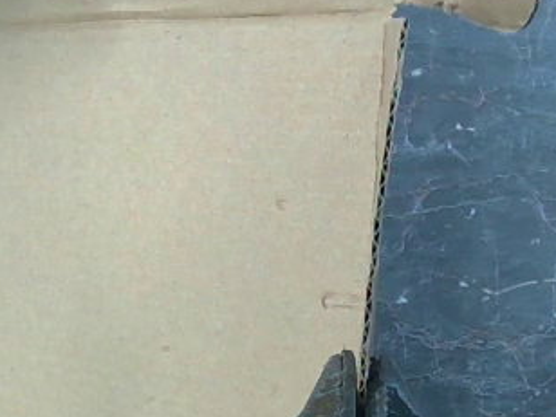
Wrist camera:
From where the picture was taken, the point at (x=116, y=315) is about 21 centimetres away.
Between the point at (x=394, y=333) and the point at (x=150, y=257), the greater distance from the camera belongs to the point at (x=394, y=333).
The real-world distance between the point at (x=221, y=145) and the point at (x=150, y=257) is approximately 4 centimetres.
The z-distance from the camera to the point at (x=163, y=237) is 20 centimetres.
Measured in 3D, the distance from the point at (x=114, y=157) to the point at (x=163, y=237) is 3 centimetres.
